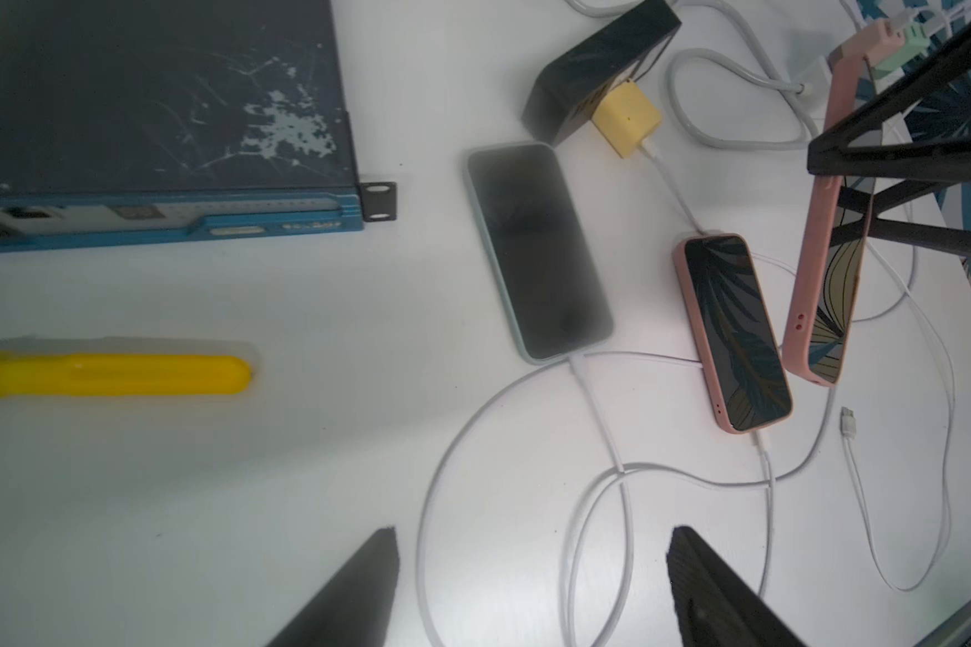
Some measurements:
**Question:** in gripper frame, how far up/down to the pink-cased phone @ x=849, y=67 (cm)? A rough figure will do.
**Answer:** Move 11 cm up.

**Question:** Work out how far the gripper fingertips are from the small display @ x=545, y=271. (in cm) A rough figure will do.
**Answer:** That's about 19 cm.

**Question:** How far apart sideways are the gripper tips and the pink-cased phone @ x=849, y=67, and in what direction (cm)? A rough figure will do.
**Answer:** About 15 cm to the right, I think.

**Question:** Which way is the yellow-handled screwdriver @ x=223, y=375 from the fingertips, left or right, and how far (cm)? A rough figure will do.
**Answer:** 15 cm to the left, more or less.

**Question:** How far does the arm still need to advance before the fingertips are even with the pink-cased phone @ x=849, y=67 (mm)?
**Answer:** Still 148 mm.

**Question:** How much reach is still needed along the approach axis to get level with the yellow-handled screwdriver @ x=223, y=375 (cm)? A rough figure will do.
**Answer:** 9 cm or so.

